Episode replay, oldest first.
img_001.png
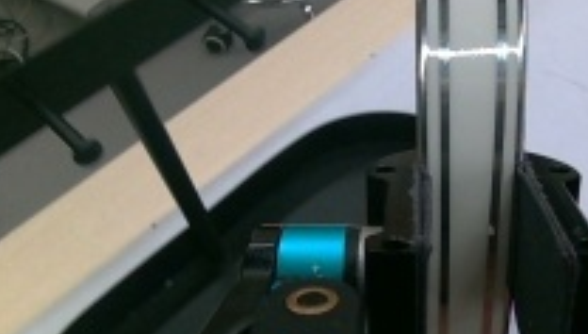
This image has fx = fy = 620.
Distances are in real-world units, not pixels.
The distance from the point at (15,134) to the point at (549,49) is 14 inches.
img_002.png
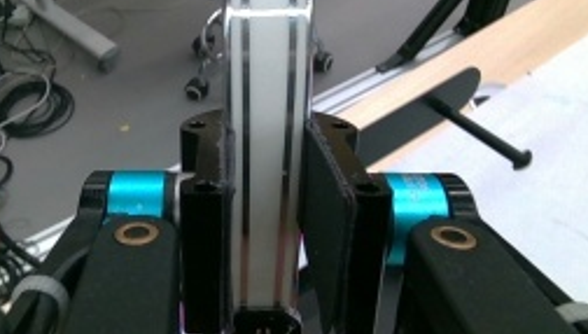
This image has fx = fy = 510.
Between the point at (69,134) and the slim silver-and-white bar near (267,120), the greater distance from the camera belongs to the point at (69,134).
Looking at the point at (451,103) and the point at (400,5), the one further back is the point at (400,5).
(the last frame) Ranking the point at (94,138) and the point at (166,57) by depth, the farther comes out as the point at (166,57).
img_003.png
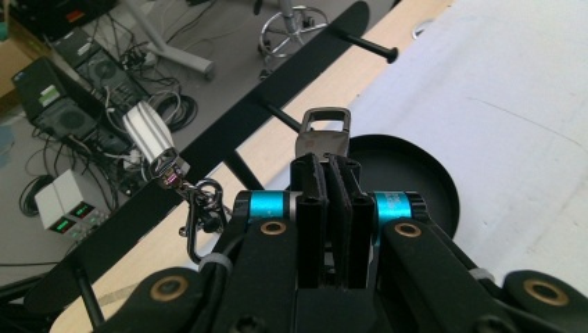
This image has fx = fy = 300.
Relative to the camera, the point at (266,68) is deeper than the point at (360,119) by 40 inches.
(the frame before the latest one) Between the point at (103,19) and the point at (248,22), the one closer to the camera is the point at (248,22).
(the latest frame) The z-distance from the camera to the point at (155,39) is 61 inches.
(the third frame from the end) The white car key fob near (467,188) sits 4 inches from the camera.
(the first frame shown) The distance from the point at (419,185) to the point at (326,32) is 17 inches.
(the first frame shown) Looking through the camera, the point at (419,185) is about 4 inches away.
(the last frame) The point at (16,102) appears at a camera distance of 73 inches.
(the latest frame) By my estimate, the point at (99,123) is 49 inches from the camera.
